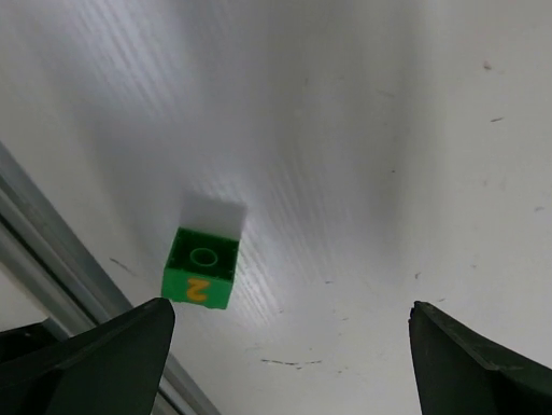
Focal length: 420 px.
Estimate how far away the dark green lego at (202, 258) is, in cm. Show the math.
True size ≈ 3.5 cm
Edge pixels: (192, 302), (208, 234)
Size in pixels = √((208 − 192)² + (302 − 234)²) = 70 px
Depth = focal length × true size / size in pixels = 420 × 3.5 / 70 = 21.0 cm
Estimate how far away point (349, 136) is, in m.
0.182
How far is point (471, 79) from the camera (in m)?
0.167
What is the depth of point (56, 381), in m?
0.083
